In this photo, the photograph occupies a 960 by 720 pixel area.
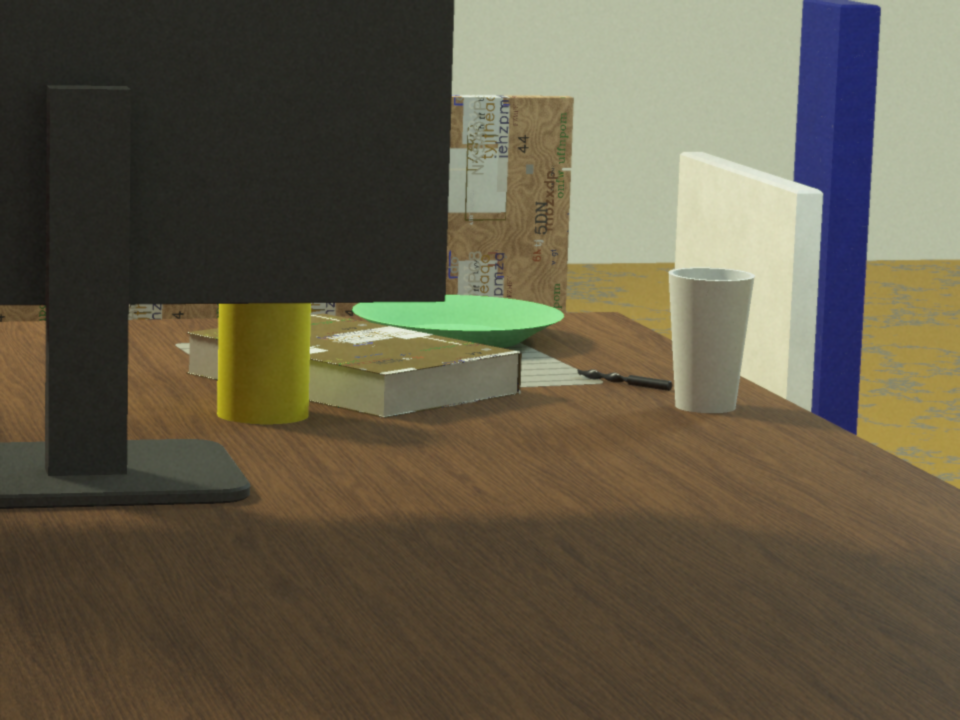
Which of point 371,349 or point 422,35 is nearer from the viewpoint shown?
point 422,35

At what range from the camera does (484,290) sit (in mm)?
2989

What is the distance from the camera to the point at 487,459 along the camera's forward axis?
213.9cm

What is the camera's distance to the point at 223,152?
200.8cm

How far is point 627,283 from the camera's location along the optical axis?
22.845 feet

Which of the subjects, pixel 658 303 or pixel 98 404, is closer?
pixel 98 404

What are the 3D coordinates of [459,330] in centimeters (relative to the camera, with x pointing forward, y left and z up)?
(254.4, 1.8, 2.6)

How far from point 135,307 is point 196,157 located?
90.2cm

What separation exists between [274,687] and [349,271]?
0.546m

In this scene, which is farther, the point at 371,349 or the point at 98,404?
the point at 371,349

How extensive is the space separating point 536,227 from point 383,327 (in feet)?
1.778

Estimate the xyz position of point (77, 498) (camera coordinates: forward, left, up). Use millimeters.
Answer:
(1946, 274, -94)

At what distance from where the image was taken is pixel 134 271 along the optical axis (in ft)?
6.591

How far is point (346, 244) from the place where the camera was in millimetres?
2042

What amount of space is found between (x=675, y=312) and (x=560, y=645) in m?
0.719

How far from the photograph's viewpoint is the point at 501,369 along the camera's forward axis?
7.787ft

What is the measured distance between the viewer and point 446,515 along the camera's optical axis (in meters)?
1.960
